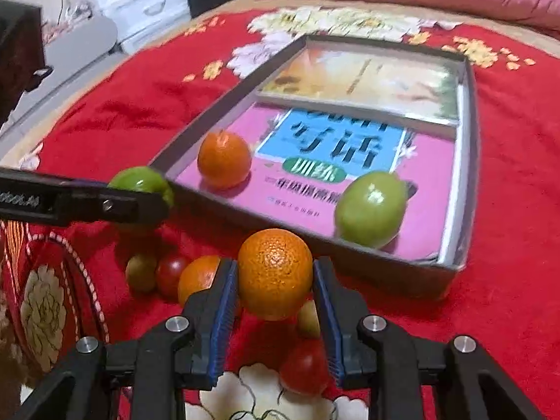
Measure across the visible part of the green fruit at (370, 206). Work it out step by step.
True span ≈ 3.7 cm
Edge pixels: (340, 198), (403, 216)
Span in the image = √((403 - 340)² + (216 - 198)²) = 66 px
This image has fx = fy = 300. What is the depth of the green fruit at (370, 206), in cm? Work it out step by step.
Distance from the camera = focal length · true span / span in the image = 300 · 3.7 / 66 = 16.8 cm
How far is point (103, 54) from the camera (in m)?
1.080
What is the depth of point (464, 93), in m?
0.265
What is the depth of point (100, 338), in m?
0.164
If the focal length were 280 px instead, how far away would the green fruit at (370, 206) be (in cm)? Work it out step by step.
Distance from the camera = focal length · true span / span in the image = 280 · 3.7 / 66 = 15.7 cm
